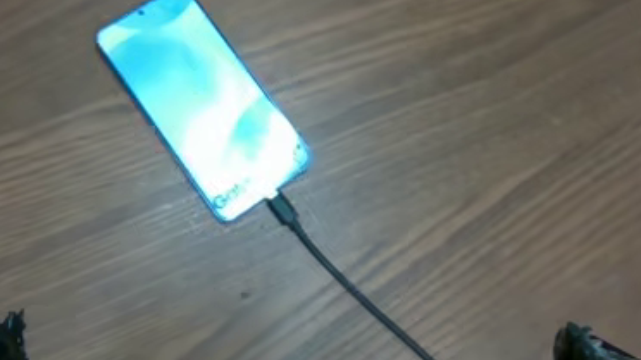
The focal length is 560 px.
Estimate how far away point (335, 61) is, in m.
0.404
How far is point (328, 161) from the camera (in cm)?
38.7
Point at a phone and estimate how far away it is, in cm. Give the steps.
Position in the image: (236, 145)
Edges: (139, 8), (272, 196)
Apparent size = sqrt((272 - 139)^2 + (196 - 8)^2) = 230 px
True size ≈ 15.8 cm
Distance from the camera = focal length * true size / apparent size = 560 * 15.8 / 230 = 38.5 cm
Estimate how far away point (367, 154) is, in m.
0.391
